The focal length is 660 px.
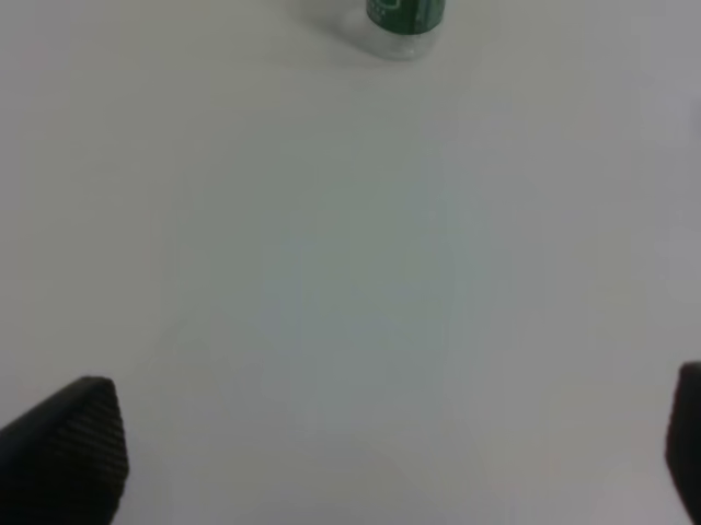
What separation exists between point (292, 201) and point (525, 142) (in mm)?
153

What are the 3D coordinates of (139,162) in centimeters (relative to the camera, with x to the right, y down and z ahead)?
(-12.4, -5.7, 39.5)

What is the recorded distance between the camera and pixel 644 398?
32.1 cm

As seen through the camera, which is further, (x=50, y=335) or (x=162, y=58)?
(x=162, y=58)

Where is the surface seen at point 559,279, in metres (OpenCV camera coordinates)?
(0.112, 0.011, 0.359)

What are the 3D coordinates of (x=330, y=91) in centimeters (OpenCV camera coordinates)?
(-1.3, -11.0, 44.1)

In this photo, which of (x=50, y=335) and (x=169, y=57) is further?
(x=169, y=57)

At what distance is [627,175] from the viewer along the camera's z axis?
406 mm

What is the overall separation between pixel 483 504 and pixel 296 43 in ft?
1.081

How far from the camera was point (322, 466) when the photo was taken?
295 millimetres

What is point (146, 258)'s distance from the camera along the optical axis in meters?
0.356

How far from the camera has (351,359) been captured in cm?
32.6

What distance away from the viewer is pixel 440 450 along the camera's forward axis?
0.301m

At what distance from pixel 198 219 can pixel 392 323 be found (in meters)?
0.124

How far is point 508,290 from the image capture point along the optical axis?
0.354 meters

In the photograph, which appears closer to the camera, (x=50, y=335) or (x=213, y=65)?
(x=50, y=335)

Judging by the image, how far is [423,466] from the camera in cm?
29.6

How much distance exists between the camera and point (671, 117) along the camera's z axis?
1.442 feet

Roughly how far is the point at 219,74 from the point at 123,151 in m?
0.089

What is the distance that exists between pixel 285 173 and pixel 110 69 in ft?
0.491

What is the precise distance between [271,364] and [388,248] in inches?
3.65
